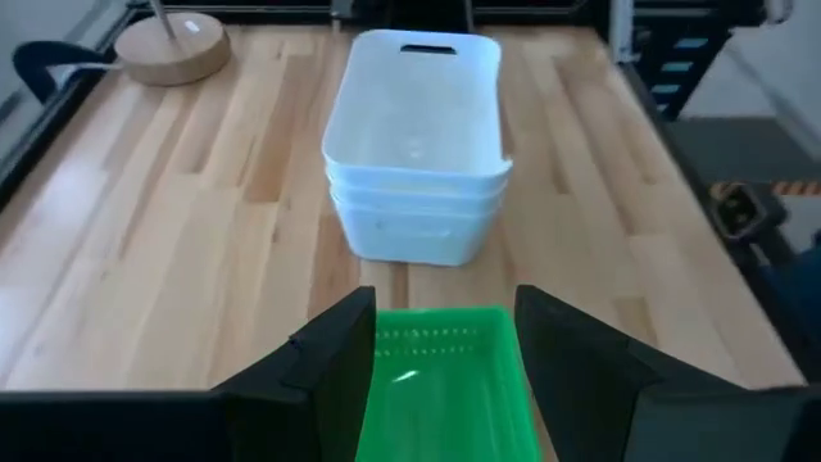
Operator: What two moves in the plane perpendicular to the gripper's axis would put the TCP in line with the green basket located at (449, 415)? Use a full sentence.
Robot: Aligning the claw with the green basket located at (449, 415) in the gripper's frame takes 1.5 centimetres to the right and 17.2 centimetres down.
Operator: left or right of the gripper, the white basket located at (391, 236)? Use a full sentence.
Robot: Compared with the jaws, the white basket located at (391, 236) is off to the left.
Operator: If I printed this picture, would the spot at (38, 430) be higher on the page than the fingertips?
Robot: No.
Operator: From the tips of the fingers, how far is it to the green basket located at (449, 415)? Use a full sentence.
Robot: The gap between the jaw tips and the green basket located at (449, 415) is about 22.4 centimetres.
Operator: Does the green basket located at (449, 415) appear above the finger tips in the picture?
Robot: No.
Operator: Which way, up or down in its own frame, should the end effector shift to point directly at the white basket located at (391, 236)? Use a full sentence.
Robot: To aim directly at the white basket located at (391, 236), the end effector must shift, in its own frame, down.
